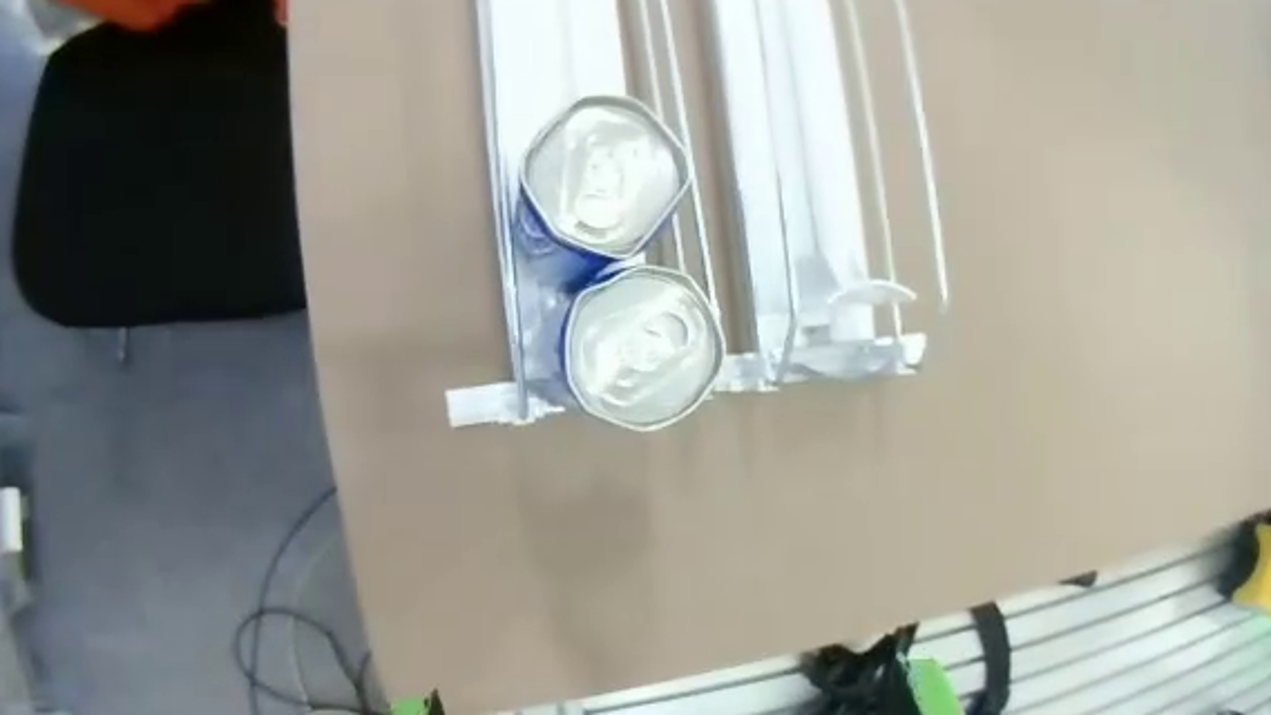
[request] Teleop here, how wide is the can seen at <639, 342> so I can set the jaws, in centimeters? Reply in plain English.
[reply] Width-wise, the can seen at <639, 342> comes in at 5.0 centimeters.
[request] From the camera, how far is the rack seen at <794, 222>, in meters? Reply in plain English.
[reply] From the lens, the rack seen at <794, 222> is about 0.390 meters away.
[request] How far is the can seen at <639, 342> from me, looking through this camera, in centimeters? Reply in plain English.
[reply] The can seen at <639, 342> appears at a camera distance of 24.7 centimeters.
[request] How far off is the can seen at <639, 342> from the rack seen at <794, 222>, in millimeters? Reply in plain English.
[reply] The rack seen at <794, 222> and the can seen at <639, 342> are 183 millimeters apart.
